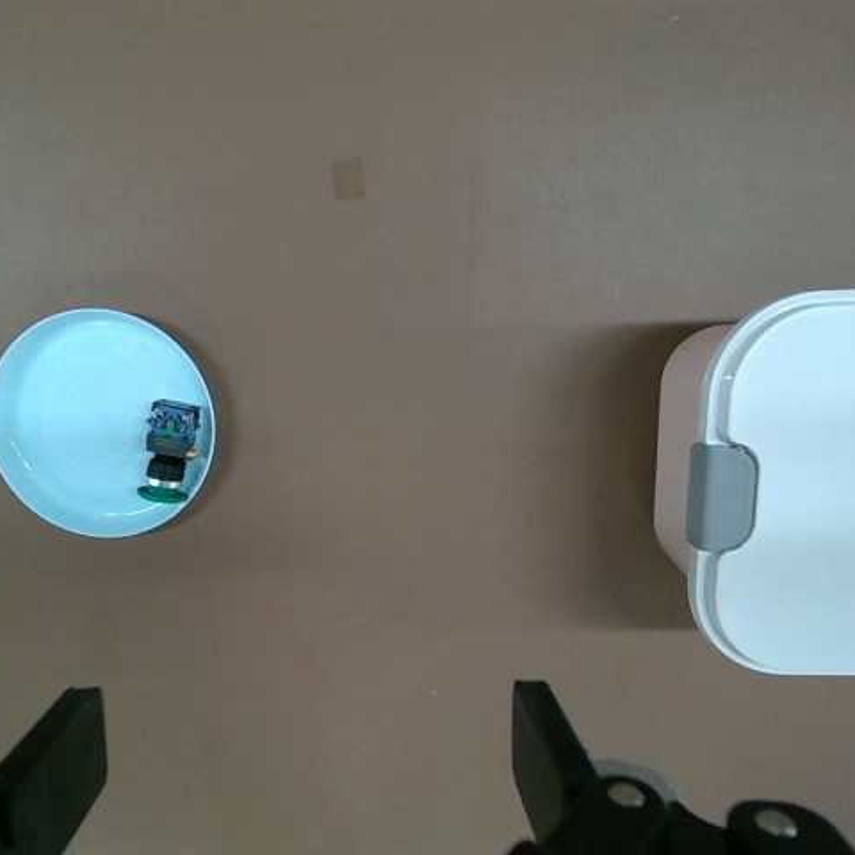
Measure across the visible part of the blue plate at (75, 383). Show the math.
Real size ≈ 18.6 cm
Opposite edges: (100, 309), (100, 537)
Apparent size = 537 − 309 = 228 px
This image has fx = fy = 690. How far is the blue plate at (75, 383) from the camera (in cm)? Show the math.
Depth = focal length × real size ÷ apparent size = 690 × 18.6 ÷ 228 = 56.3 cm
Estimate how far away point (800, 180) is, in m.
0.516
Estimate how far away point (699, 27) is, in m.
0.500
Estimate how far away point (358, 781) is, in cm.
61.7
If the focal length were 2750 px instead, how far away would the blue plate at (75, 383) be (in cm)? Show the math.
Depth = focal length × real size ÷ apparent size = 2750 × 18.6 ÷ 228 = 224.3 cm
